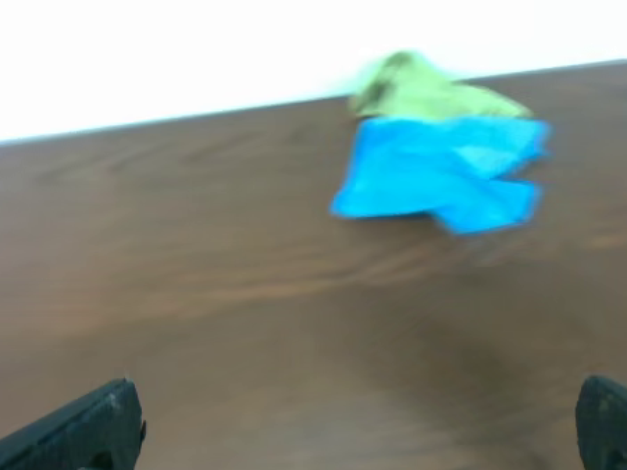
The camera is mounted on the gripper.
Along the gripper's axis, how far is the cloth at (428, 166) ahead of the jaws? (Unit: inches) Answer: 16.5 inches
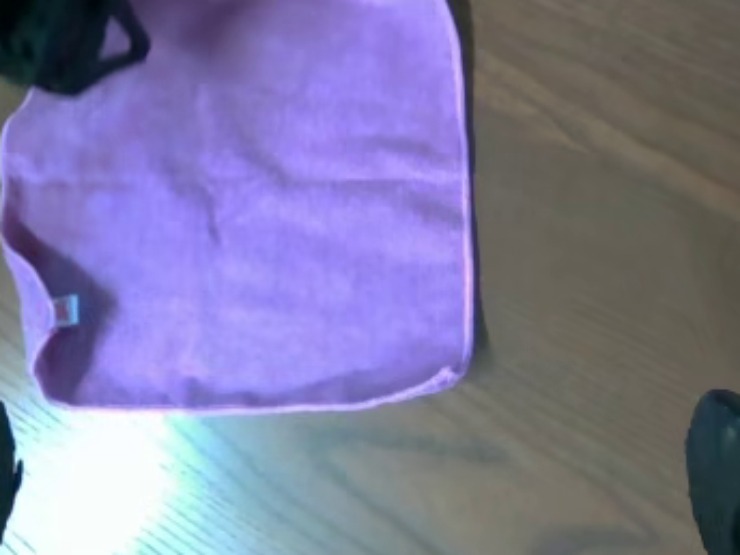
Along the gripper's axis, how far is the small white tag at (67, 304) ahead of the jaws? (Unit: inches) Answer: 11.6 inches
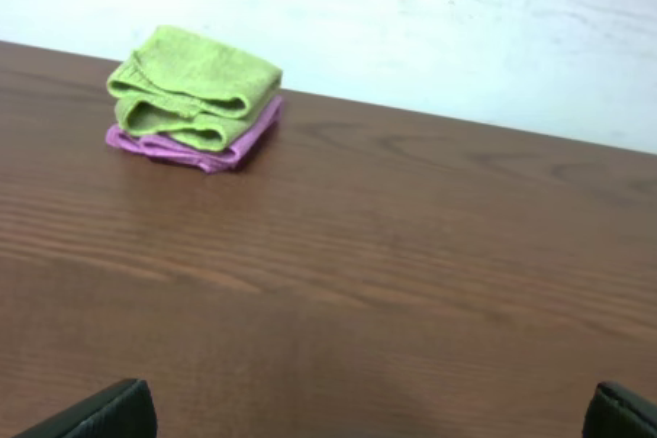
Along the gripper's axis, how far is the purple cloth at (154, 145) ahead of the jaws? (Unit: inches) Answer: 13.0 inches
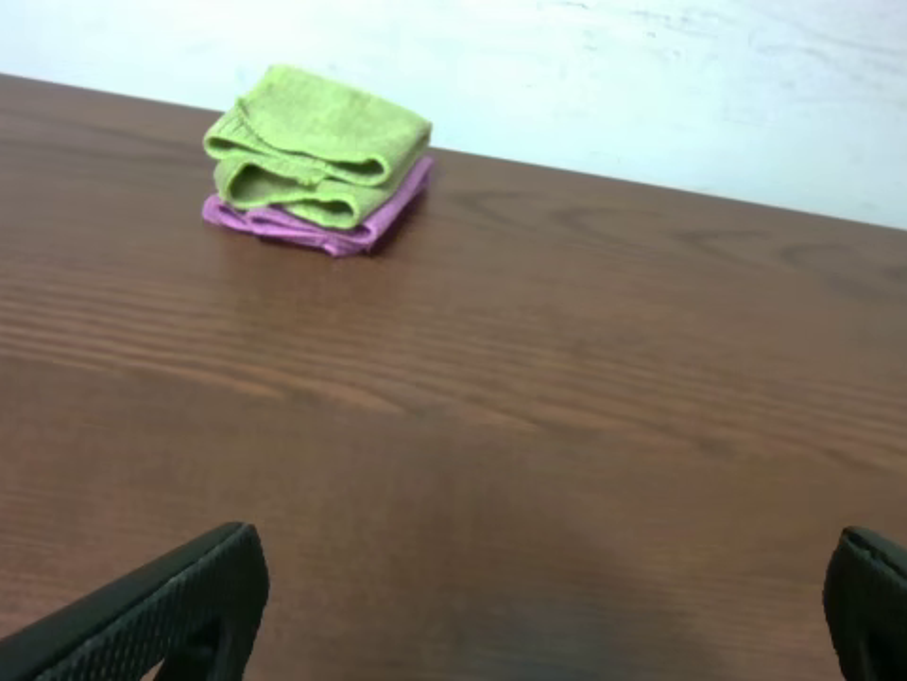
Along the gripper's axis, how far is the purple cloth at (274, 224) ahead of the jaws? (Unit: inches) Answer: 12.9 inches
